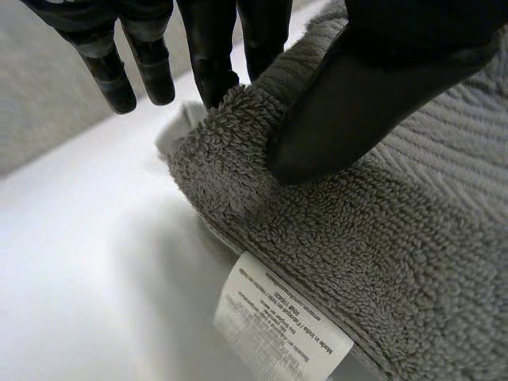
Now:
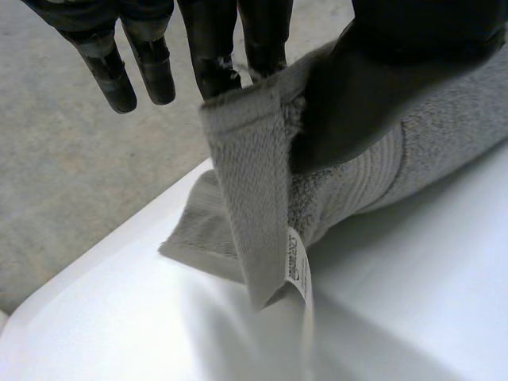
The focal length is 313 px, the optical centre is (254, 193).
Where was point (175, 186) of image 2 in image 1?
[28, 169]
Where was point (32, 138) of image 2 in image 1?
out of view
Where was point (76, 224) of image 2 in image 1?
out of view
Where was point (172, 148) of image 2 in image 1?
[26, 117]
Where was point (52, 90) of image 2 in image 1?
out of view
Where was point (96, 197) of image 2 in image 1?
out of view
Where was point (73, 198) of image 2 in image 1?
out of view
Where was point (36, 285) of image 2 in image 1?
out of view
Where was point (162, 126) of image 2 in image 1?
[8, 86]
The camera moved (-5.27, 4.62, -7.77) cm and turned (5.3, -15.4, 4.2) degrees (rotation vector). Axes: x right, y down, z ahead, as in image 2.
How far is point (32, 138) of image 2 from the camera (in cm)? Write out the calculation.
In image 1: out of view, so can't triangulate
Depth ≈ 54.9 cm
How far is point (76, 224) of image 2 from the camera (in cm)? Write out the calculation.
In image 1: out of view, so can't triangulate
Depth ≈ 60.2 cm
